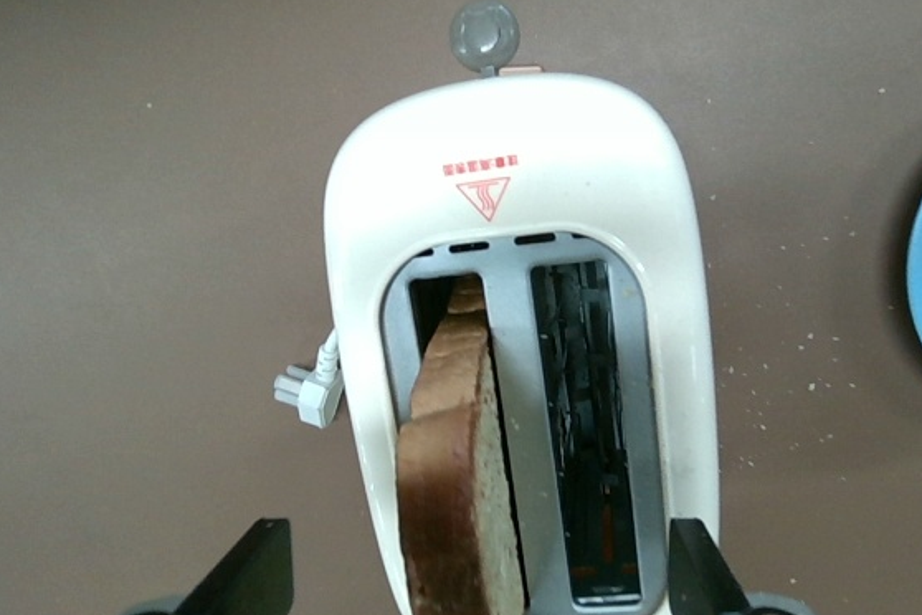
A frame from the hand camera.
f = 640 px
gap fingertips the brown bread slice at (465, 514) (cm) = 1.5
